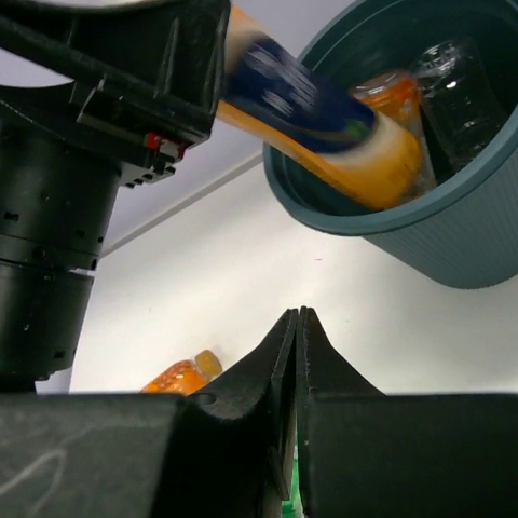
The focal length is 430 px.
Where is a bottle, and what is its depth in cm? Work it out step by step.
Position in the image: (350, 145)
Edge pixels: (282, 151), (331, 84)
Size in the image = sqrt((331 - 282)^2 + (151 - 84)^2) = 83 px
Actual size: about 5.7 cm
Depth = focal length * actual size / size in the image = 430 * 5.7 / 83 = 29.5 cm
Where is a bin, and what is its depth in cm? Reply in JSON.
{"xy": [472, 232], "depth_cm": 31.6}
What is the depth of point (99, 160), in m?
0.20
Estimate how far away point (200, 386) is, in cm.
61.7
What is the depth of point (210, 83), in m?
0.20
